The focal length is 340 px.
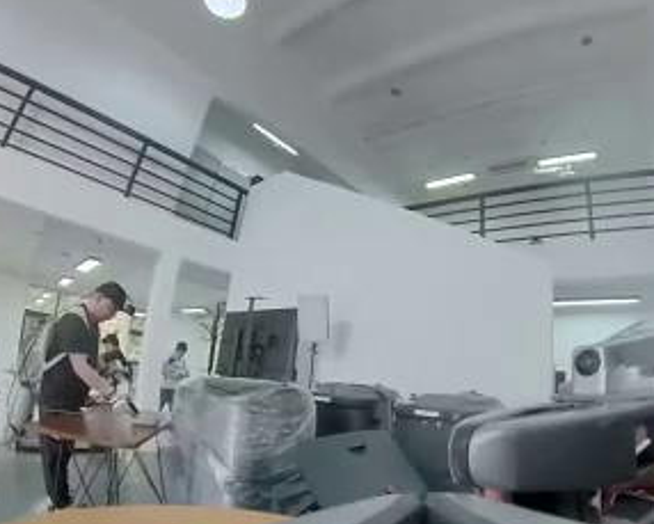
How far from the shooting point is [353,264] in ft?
15.77

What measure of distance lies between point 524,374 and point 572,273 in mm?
2786

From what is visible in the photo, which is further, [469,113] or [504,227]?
[469,113]

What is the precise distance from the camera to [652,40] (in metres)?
4.16

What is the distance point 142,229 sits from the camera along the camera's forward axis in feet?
18.92

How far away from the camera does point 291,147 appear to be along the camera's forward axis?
8.65m

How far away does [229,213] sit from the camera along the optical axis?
296.63 inches

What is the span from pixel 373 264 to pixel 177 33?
606.1cm

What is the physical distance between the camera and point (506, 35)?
224.13 inches

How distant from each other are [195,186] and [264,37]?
3626mm

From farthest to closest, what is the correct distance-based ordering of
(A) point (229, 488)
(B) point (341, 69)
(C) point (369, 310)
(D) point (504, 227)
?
(B) point (341, 69), (D) point (504, 227), (C) point (369, 310), (A) point (229, 488)

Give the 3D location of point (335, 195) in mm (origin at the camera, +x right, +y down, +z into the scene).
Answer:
(108, -1037, 5481)

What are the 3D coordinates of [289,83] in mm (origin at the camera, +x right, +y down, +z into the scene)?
(-1032, -4243, 8176)

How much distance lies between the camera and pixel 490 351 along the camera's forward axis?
3.16 metres

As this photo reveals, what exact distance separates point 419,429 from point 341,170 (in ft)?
26.48

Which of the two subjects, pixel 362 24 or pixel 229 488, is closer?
pixel 229 488

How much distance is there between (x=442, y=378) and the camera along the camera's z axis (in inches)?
134.92

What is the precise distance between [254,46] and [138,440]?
7.90 metres

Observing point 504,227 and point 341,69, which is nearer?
point 504,227

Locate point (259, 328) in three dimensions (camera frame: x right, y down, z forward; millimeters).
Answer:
(-942, 891, 4795)

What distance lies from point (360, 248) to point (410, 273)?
0.93 m

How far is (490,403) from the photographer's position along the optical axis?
2292 mm

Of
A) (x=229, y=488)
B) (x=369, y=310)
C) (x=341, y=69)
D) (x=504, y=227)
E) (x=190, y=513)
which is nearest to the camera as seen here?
(x=190, y=513)
